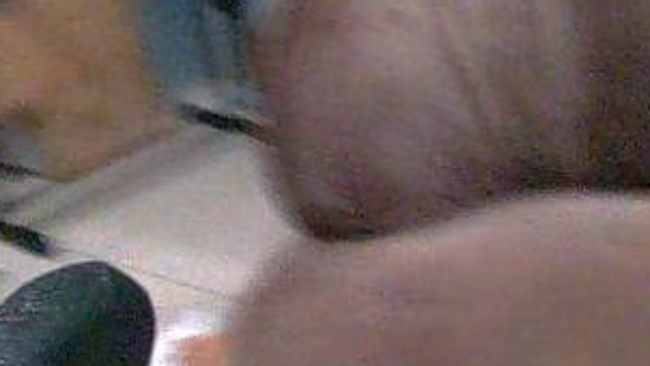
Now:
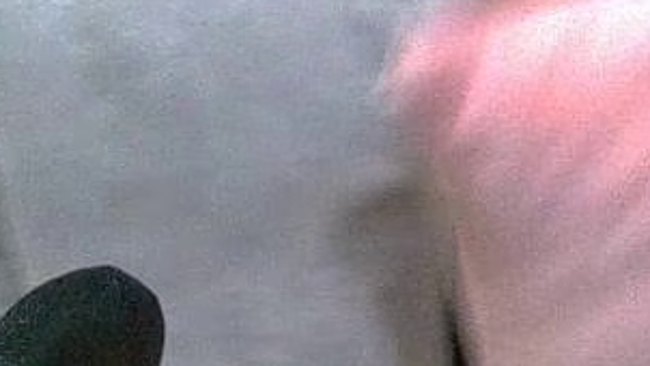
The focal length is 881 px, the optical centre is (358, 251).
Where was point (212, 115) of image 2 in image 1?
out of view
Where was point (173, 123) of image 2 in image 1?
out of view
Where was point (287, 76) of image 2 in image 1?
out of view
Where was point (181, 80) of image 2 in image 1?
out of view
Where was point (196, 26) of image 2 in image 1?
out of view
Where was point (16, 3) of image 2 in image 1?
out of view
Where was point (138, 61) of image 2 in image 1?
out of view
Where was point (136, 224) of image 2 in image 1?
out of view
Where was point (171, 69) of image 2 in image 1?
out of view
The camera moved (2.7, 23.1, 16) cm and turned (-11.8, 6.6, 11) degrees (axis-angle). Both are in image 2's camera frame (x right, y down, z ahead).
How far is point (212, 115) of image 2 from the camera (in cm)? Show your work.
In image 1: out of view, so can't triangulate
Depth by eye ≈ 37.2 cm
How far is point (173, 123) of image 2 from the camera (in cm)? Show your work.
In image 1: out of view, so can't triangulate
Depth by eye ≈ 37.7 cm
